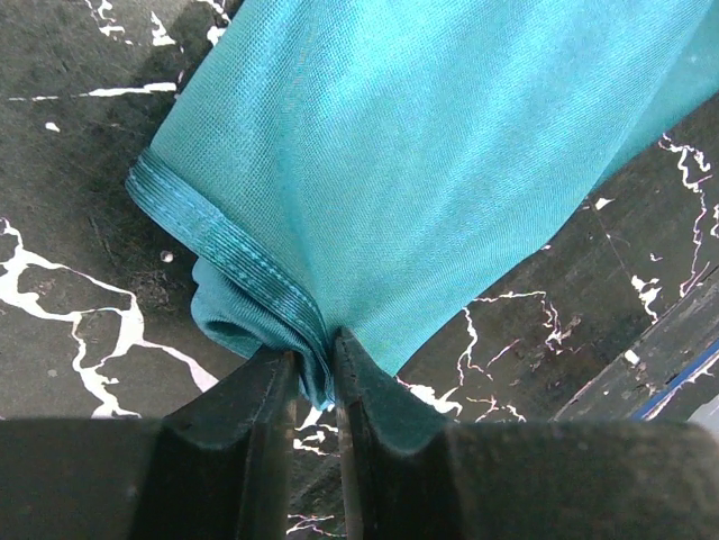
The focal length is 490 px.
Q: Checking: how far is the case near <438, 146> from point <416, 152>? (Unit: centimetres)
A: About 0.6 centimetres
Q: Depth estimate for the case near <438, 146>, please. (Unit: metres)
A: About 0.123 metres
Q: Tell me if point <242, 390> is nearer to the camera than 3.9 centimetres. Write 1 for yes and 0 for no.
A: 0
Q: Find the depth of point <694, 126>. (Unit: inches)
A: About 7.2 inches
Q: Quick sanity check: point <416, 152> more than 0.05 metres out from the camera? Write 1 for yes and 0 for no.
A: 1
